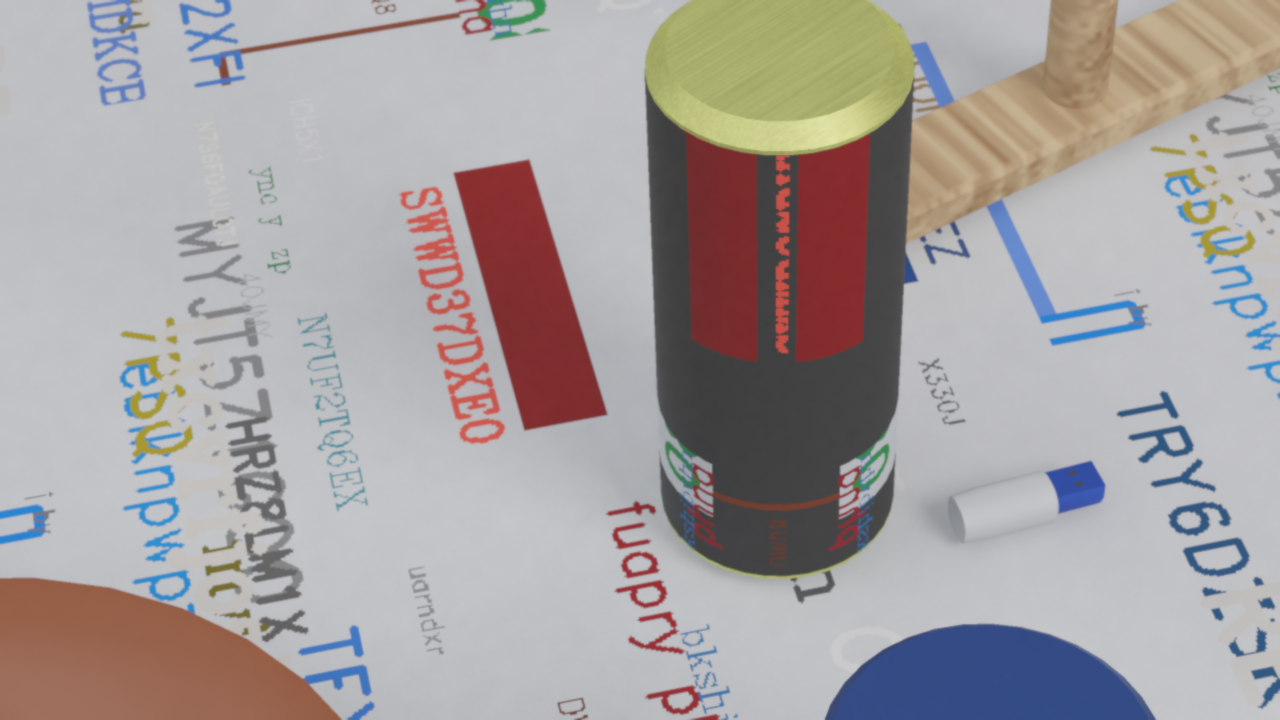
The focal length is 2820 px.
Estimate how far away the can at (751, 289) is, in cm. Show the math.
Real size ≈ 5.2 cm
Edge pixels: (653, 289), (903, 289)
Size in the image = 903 - 653 = 250 px
Distance = focal length * real size / size in the image = 2820 * 5.2 / 250 = 58.7 cm
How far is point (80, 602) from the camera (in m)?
0.606
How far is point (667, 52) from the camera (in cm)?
55.2
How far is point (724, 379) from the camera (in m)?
0.585
